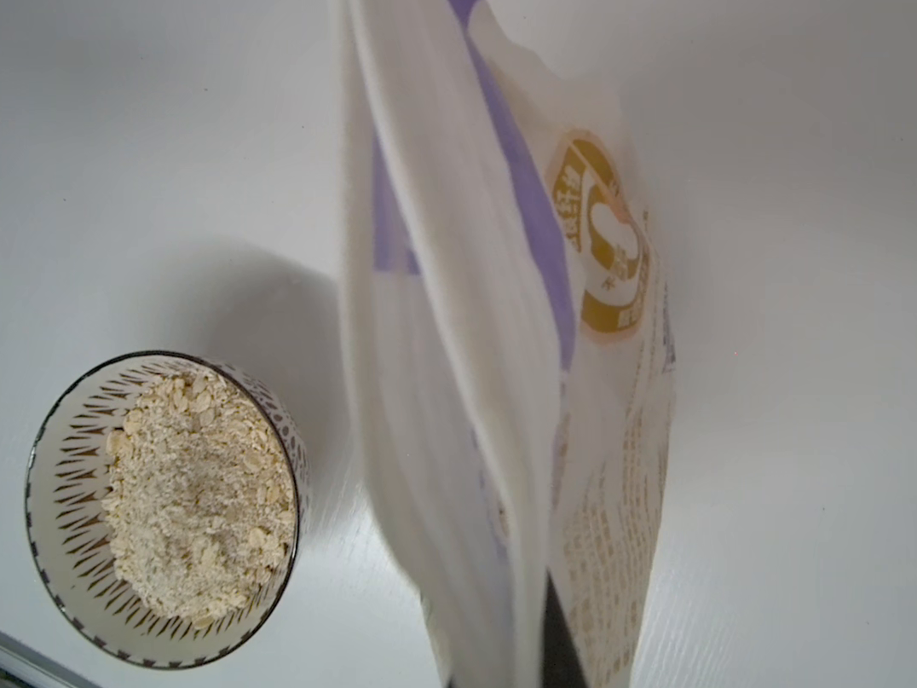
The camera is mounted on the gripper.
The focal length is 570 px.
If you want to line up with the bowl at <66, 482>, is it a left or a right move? left
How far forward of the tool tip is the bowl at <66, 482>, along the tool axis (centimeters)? 11.2 cm
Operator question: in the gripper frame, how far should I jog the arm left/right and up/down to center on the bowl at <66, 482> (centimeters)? 19.0 cm left and 9.3 cm down
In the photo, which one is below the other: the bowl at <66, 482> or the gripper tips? the gripper tips
